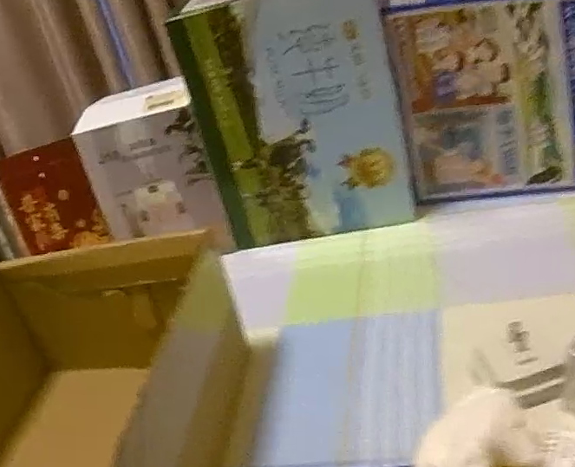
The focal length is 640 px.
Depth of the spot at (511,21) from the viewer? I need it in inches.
24.7 inches
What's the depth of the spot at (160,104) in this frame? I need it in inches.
26.6 inches
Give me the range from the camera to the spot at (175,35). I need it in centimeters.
61.7 centimeters
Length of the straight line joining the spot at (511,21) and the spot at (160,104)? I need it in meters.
0.381 meters
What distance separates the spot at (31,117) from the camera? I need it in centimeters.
166.2 centimeters
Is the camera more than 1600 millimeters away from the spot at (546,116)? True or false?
false
